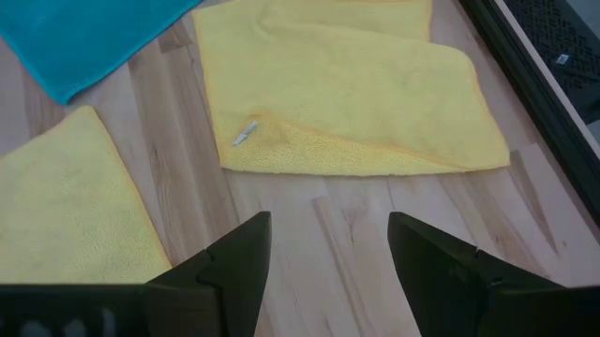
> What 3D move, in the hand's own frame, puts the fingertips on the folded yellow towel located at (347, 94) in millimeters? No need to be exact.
Right: 41 mm; up: 17 mm; forward: 252 mm.
